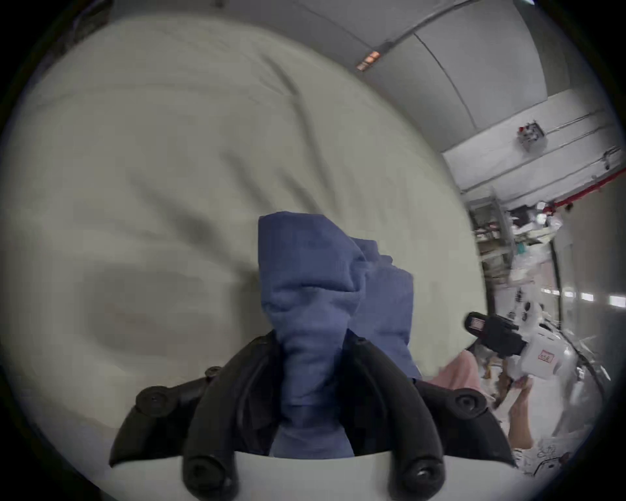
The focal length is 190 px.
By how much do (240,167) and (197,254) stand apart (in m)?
0.092

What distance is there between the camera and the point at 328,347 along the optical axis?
8.8 cm

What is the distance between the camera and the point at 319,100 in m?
0.264

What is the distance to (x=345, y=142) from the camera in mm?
265

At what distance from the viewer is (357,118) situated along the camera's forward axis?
322 millimetres

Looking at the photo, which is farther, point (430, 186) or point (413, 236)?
point (430, 186)

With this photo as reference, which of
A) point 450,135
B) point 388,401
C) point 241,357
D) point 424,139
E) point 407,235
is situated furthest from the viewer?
point 450,135

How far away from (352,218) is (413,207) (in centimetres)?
20.7

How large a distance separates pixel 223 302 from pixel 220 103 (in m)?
0.221

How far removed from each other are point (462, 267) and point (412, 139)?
1.649ft

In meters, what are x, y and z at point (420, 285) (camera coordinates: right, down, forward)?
(0.193, 0.061, 0.295)

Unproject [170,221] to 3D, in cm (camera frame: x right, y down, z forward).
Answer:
(-11.3, -2.3, 11.8)

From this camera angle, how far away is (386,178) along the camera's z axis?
0.309 metres

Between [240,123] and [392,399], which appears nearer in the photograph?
[392,399]

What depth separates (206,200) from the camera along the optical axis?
5.39 inches

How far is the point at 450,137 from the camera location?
1.223 meters

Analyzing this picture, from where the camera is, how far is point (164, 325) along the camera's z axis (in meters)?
0.102

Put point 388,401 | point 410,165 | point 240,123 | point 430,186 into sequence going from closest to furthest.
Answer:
point 388,401, point 240,123, point 410,165, point 430,186

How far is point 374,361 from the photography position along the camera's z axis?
0.229 ft

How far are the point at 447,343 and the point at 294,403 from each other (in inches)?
17.71

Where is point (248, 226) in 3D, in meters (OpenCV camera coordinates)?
(-0.056, -0.022, 0.154)

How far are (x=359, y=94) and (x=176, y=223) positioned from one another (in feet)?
1.838

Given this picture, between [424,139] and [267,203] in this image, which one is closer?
[267,203]
